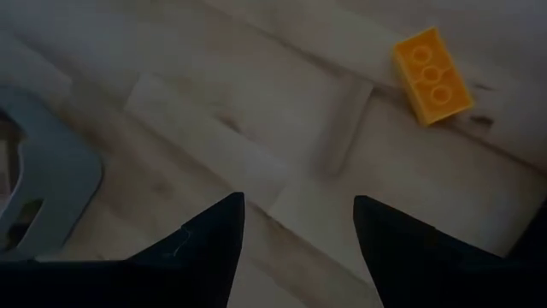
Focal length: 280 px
* **the yellow-orange block real-world length:** 0.06 m.
* **range to the yellow-orange block:** 0.19 m.
